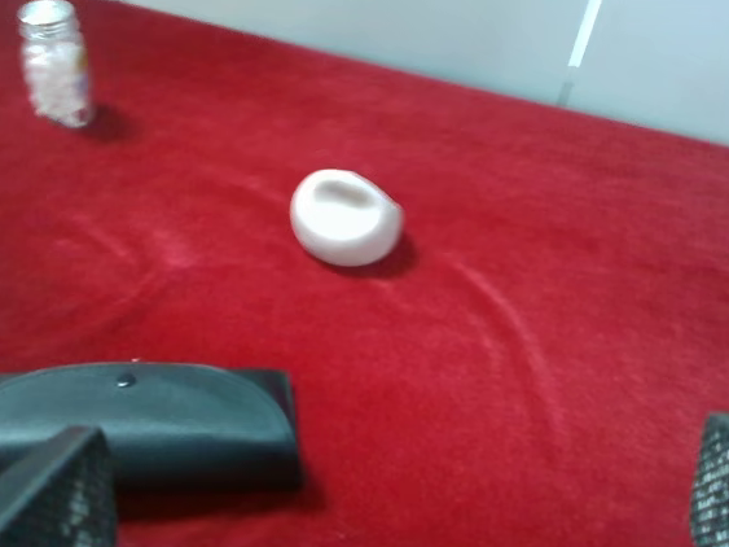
Prompt: Give me the range from the camera to the spot at pixel (106, 302). Use centimetres.
Response: approx. 46.5 centimeters

Prompt: How far is the spot at pixel (310, 235) from where the picture was taken, in centimetres?
Response: approx. 48.4 centimeters

Prompt: which one closer to camera, the spot at pixel (86, 248) or the spot at pixel (88, 118)?
Response: the spot at pixel (86, 248)

Prompt: At what distance from the camera does the spot at pixel (284, 345) appear, in centimetres?
Response: approx. 45.3 centimeters

Prompt: depth of the spot at pixel (434, 252)
Use centimetres.
Response: approx. 51.2 centimeters

